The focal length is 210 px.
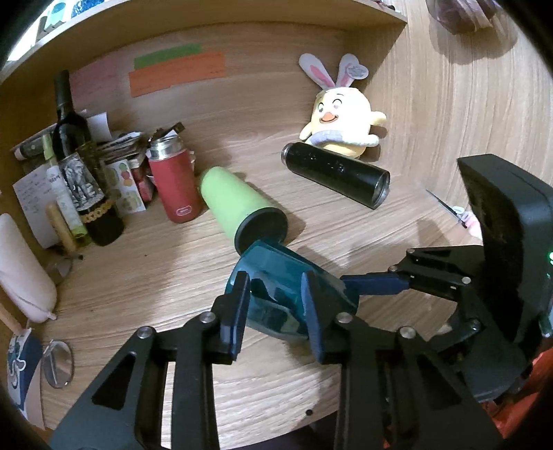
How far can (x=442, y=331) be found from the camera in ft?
0.466

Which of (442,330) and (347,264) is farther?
(347,264)

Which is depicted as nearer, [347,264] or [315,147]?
[347,264]

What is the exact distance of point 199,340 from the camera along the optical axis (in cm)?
6.4

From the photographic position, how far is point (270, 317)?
0.435ft

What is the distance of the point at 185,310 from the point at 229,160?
385 mm

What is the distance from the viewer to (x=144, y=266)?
0.237m

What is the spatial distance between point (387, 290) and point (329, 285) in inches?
2.03

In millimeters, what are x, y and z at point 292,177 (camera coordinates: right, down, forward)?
(31, -94, 415)

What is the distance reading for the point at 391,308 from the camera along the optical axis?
0.578ft

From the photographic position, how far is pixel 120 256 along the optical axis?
0.251 metres

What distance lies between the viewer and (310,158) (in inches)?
14.00

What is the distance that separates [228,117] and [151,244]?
1.063 ft

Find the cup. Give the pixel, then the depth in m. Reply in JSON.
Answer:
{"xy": [276, 276], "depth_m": 0.139}

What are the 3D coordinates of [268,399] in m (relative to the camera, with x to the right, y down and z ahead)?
(-0.007, 0.133, 0.121)

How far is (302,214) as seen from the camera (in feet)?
1.026

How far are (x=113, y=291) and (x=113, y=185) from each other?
0.204 m

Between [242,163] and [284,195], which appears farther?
[242,163]
